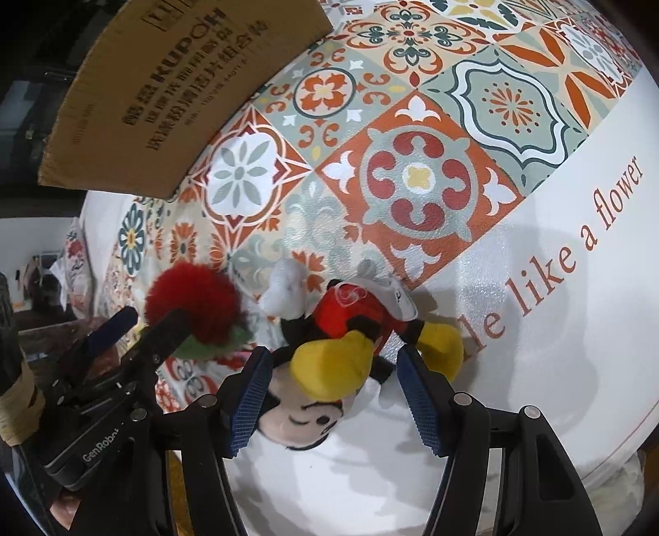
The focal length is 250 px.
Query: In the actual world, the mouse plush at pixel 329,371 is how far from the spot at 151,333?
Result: 0.097 m
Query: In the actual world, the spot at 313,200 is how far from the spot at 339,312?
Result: 0.086 m
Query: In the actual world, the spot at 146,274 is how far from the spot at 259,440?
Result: 0.227 m
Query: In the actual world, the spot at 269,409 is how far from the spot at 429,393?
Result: 0.080 m
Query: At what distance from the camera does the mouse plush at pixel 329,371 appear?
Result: 0.089 m
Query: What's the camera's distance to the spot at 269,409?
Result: 0.116 m
